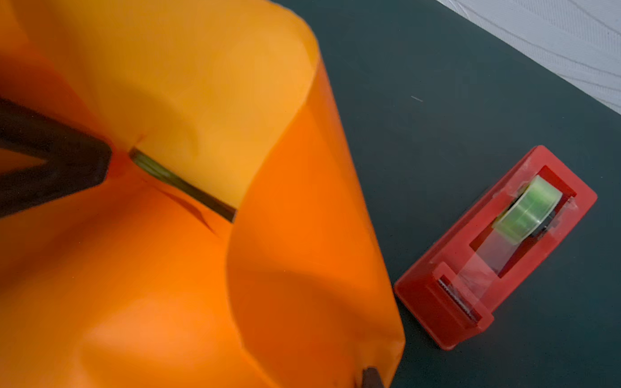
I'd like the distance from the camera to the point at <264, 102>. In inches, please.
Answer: 3.6 inches
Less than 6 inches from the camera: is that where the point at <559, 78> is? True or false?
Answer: False
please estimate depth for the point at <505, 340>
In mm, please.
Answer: 215 millimeters
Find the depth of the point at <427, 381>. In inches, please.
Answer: 8.1 inches
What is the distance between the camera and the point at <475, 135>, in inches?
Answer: 11.8 inches
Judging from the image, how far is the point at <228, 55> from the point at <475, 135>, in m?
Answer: 0.291 meters
